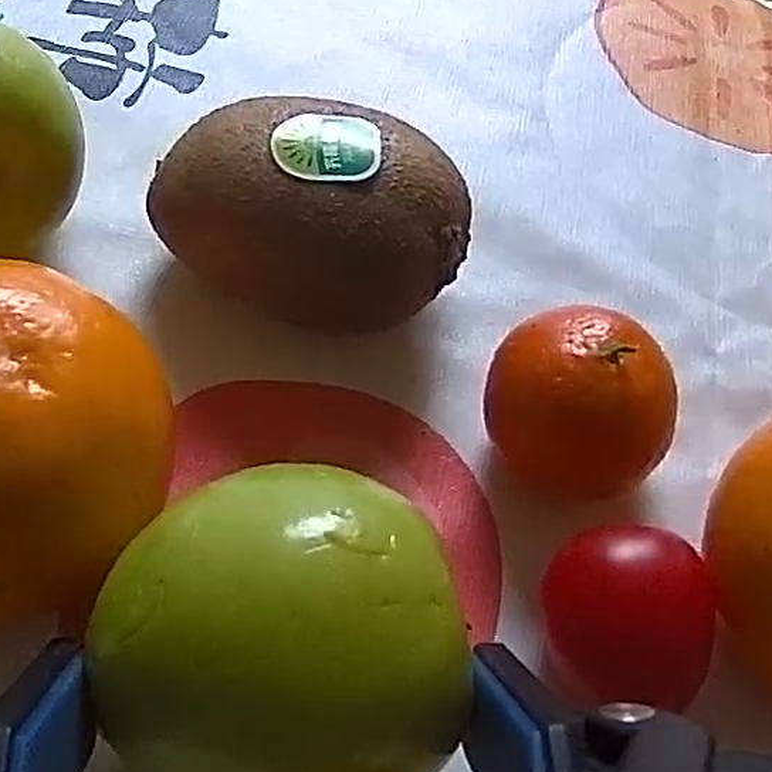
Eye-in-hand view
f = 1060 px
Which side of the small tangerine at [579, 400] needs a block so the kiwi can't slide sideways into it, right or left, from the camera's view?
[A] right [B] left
B
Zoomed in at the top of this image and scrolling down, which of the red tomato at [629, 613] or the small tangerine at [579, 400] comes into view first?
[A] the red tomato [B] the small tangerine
B
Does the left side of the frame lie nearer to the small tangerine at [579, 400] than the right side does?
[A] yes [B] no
B
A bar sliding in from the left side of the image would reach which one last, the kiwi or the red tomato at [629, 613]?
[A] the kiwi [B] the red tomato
B
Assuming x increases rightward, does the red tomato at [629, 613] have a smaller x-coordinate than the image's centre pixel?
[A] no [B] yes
A
